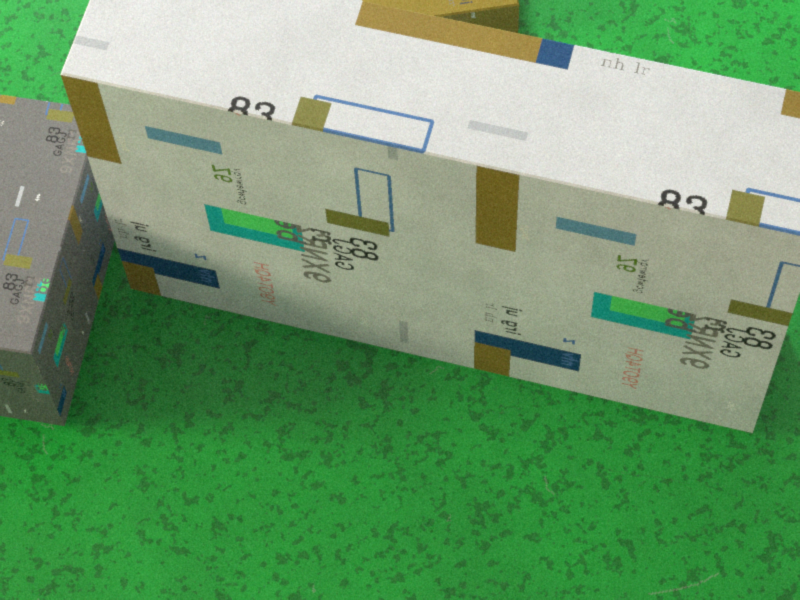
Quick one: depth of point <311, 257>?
87.0 cm
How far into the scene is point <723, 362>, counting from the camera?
85.6 cm
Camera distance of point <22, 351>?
85.2 cm
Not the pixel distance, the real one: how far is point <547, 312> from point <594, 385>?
6.7 cm
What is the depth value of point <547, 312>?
85.8 cm
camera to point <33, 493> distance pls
90.9 cm
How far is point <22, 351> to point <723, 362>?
29.2 cm
